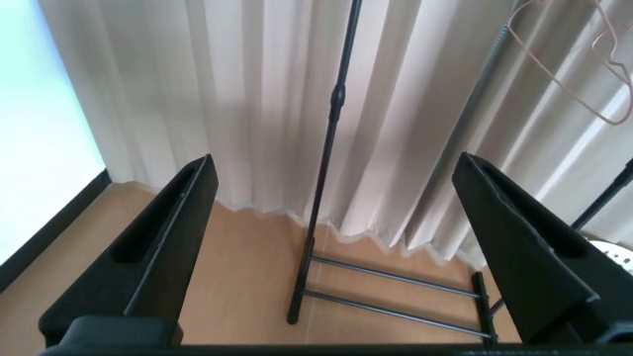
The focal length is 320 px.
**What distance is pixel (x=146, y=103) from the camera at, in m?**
1.249 meters

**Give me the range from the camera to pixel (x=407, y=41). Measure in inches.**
35.7 inches

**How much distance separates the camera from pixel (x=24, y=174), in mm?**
1173 millimeters

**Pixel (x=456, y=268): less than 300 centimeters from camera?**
yep

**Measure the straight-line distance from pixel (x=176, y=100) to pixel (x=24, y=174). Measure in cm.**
61.3 centimeters

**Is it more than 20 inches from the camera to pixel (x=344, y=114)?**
yep

